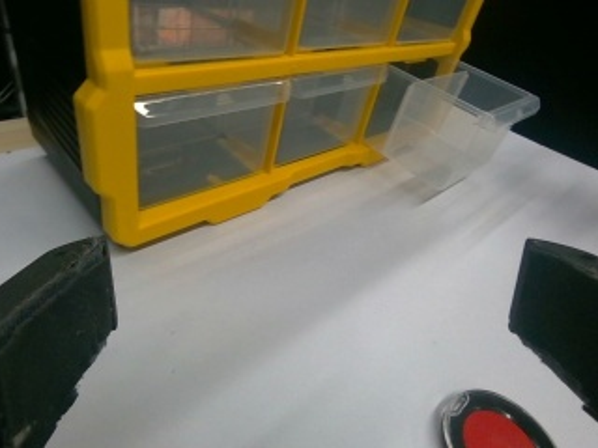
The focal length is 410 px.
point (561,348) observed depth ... 81 millimeters.
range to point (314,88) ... 305 millimeters.
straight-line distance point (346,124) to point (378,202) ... 80 millimeters.
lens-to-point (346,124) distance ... 388 millimeters.
